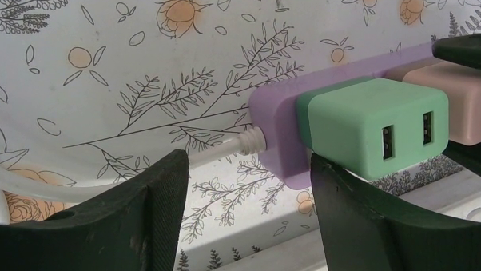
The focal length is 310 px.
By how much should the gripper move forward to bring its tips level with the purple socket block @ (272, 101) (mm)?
15 mm
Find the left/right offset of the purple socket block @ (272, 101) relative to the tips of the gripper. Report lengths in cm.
Right by 1.1 cm
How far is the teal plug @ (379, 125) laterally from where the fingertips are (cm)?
Right by 4.3 cm
